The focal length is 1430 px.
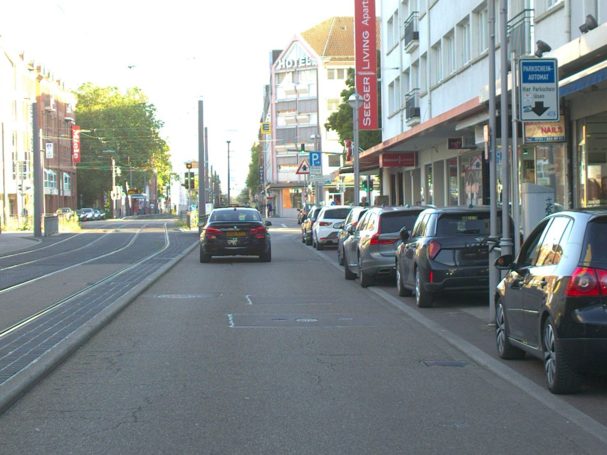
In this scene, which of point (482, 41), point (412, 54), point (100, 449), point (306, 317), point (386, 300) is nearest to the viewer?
point (100, 449)

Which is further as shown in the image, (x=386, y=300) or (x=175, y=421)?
(x=386, y=300)

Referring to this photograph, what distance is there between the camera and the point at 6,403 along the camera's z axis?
10.6 metres

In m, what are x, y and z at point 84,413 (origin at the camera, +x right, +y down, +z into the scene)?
(-1.62, 1.36, 10.55)

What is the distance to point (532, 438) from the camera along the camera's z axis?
31.1ft

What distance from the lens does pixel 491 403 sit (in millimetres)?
11225

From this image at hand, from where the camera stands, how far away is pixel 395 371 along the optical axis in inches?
529

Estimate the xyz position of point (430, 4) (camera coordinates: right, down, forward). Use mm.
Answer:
(4913, -8569, 55396)

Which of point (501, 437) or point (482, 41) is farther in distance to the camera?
point (482, 41)

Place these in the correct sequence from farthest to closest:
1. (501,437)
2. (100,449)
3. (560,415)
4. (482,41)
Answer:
1. (482,41)
2. (560,415)
3. (501,437)
4. (100,449)

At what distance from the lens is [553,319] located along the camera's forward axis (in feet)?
37.4

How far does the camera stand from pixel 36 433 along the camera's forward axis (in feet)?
31.6

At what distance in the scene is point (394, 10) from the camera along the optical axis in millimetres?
66673

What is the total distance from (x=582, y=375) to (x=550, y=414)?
0.48 m

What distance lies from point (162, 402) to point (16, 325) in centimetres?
676

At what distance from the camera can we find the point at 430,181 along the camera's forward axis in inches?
2186

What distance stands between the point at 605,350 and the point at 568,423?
832 millimetres

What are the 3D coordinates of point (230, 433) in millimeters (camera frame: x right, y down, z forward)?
(-500, 1395, 9726)

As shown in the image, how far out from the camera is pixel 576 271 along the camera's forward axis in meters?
10.6

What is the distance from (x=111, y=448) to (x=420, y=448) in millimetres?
1953

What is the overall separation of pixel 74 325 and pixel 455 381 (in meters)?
6.25

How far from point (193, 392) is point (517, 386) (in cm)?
279

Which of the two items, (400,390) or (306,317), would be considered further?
(306,317)
